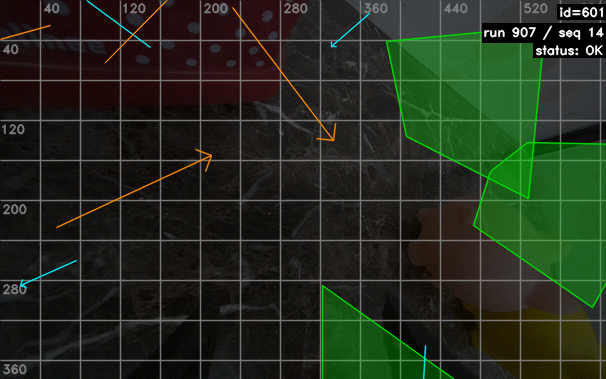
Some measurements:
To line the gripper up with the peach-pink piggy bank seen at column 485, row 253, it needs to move 0.170 metres to the right.
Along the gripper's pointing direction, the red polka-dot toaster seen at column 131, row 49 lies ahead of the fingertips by 0.061 metres.
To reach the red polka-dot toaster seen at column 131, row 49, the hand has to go left.
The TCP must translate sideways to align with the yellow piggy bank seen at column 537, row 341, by 0.254 metres to the right.
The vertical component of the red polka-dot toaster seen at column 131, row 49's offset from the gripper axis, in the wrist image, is 0.099 metres up.
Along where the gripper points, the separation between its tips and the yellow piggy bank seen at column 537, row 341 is 0.070 metres.
